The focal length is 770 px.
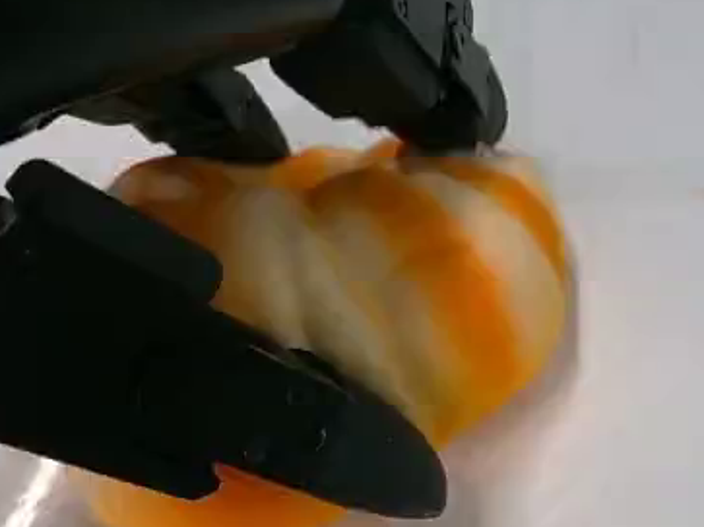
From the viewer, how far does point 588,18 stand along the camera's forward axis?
23.1 cm

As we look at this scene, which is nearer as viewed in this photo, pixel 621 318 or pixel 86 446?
pixel 86 446

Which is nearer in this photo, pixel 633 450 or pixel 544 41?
pixel 633 450

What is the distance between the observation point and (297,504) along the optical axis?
13.0cm

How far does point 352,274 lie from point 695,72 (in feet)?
0.416

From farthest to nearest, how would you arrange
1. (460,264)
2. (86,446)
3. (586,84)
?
(586,84) → (460,264) → (86,446)

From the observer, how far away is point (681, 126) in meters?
0.189

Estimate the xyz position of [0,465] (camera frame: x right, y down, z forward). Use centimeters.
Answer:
(-7.8, 4.5, 17.2)

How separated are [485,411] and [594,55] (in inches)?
4.91

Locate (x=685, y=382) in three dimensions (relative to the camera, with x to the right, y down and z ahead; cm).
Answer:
(6.2, 2.2, 14.3)

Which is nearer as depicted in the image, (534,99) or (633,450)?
(633,450)

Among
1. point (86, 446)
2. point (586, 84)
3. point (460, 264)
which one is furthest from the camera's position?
point (586, 84)

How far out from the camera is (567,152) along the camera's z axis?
193 mm

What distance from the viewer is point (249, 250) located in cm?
12.4

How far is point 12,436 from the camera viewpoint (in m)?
0.083

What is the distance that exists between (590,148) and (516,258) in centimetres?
6.7

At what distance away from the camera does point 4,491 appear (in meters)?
0.166

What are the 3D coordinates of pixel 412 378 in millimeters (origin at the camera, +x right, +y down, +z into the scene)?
(10, 20, 132)

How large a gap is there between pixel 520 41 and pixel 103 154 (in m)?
0.138

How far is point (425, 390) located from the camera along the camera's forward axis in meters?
0.133

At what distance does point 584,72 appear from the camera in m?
0.213
